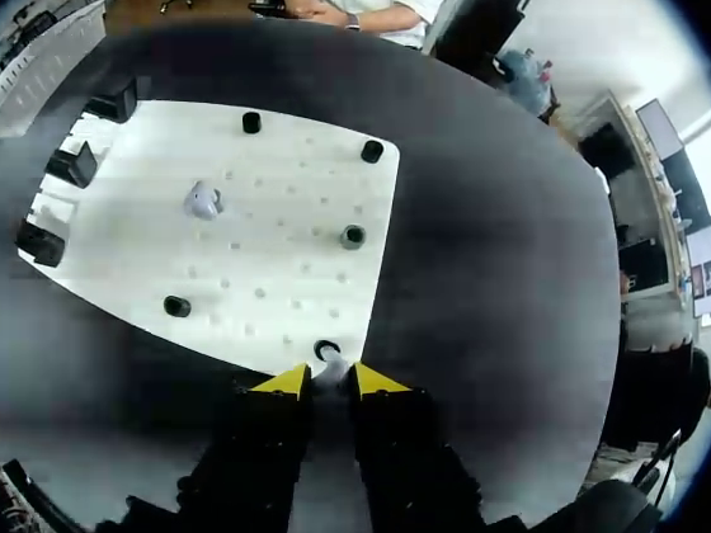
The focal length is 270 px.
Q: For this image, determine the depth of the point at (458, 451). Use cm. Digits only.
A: 14.2
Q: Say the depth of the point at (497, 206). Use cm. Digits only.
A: 19.3
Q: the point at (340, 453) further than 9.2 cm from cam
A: yes
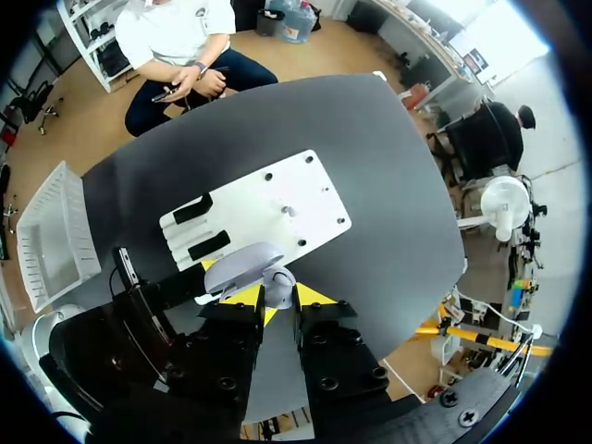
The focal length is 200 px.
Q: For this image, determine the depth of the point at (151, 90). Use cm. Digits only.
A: 54.4
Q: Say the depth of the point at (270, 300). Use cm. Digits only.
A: 11.0
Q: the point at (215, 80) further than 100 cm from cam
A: no
